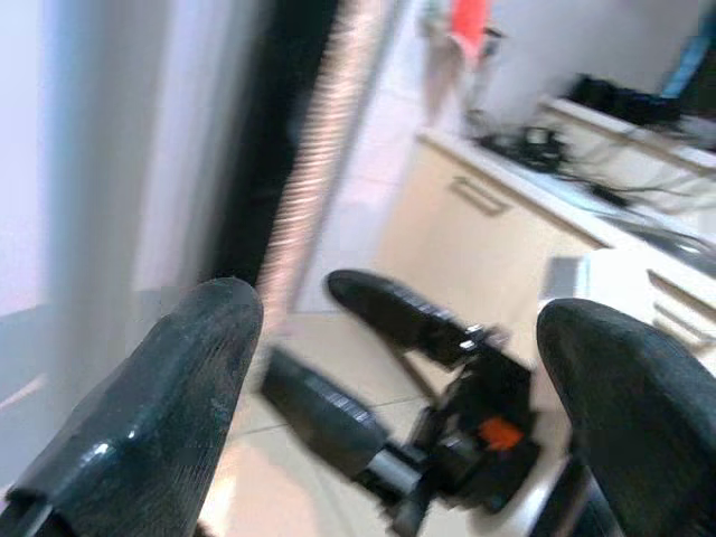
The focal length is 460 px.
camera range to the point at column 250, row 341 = 9.3 centimeters
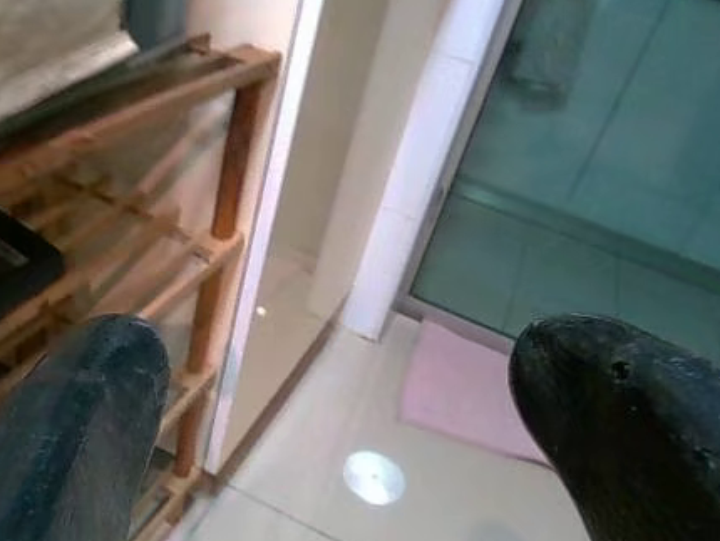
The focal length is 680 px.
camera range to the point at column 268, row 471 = 99.2 centimeters
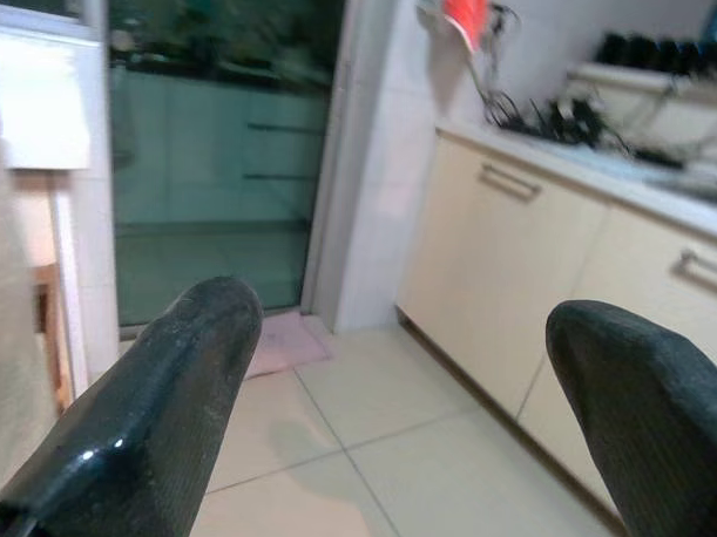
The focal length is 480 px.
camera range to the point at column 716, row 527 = 6.1 centimeters
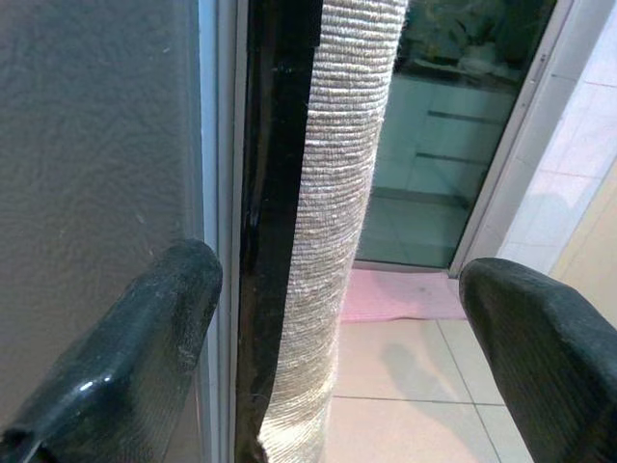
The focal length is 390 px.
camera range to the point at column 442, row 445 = 95.0 centimeters
